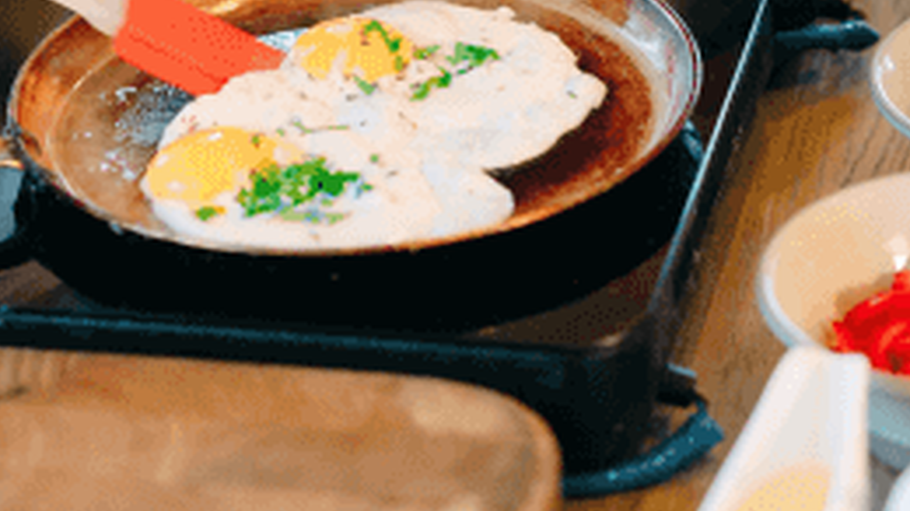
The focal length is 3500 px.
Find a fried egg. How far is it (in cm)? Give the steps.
Pixel: (369, 131)
Endpoints: (145, 194), (596, 78)
Size in pixels = sqrt((596 - 145)^2 + (194 - 78)^2) = 466 px
Real size: about 15.0 cm
Distance from the camera = focal length * real size / size in pixels = 3500 * 15.0 / 466 = 112.7 cm
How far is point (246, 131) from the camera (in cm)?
112.6
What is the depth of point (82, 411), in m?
1.029
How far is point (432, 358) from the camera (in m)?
1.037
